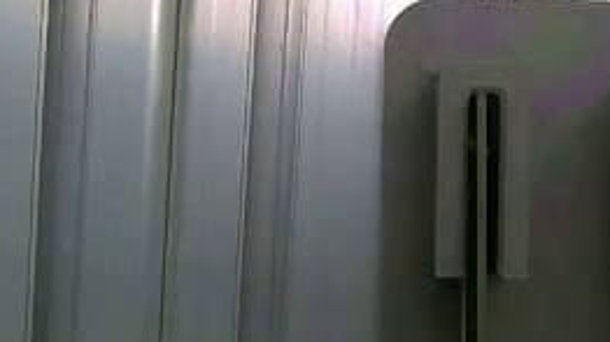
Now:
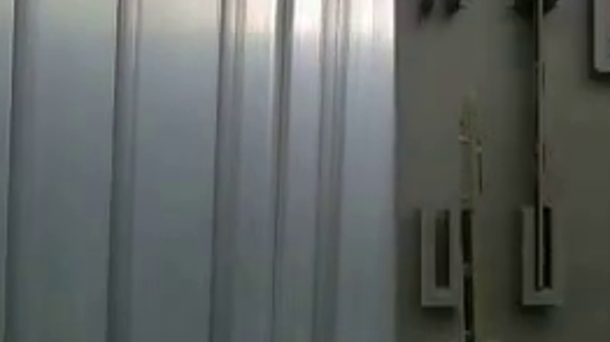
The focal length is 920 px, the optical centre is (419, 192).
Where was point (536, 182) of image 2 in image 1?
out of view
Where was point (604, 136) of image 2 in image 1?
out of view
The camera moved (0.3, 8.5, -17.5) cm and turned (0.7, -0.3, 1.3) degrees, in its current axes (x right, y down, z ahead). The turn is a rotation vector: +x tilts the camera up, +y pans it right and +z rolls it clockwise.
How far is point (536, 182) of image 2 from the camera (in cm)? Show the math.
In image 1: out of view, so can't triangulate
Depth by eye ≈ 34.2 cm
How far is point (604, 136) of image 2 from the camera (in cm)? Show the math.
In image 1: out of view, so can't triangulate
Depth by eye ≈ 34.6 cm
